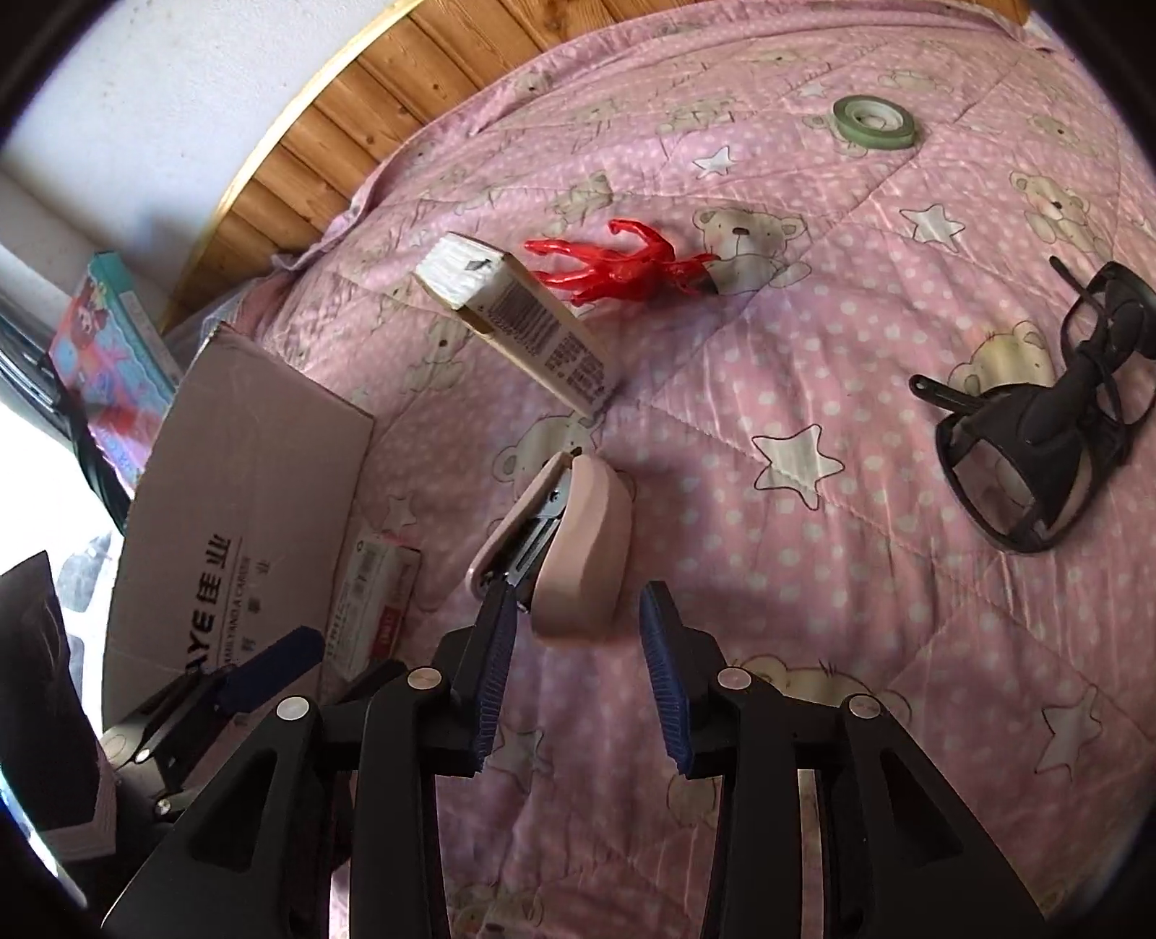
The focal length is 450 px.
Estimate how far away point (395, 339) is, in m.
0.293
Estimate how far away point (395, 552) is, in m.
0.180
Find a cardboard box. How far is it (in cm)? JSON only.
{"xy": [483, 284], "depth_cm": 11.4}
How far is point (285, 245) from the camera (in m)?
0.577
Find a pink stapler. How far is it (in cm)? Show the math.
Location: (560, 546)
Endpoints: (529, 613), (618, 477)
Size in pixels = √((618 − 529)² + (613 − 477)²) = 163 px
Real size ≈ 4.8 cm
Distance from the camera = focal length × real size ÷ size in pixels = 450 × 4.8 ÷ 163 = 13.3 cm
